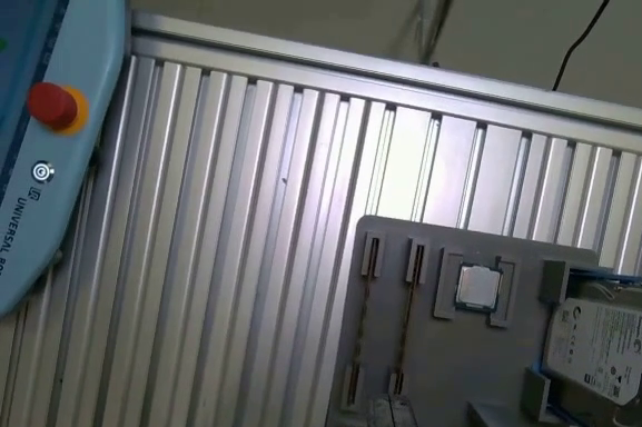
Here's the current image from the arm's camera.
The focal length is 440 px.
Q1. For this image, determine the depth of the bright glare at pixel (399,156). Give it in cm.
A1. About 37 cm

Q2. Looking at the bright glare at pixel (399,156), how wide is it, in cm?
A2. About 3 cm

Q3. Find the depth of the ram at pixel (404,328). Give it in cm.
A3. About 36 cm

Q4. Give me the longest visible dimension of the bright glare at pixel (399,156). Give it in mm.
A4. About 92 mm

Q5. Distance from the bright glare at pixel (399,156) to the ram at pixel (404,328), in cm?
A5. About 14 cm

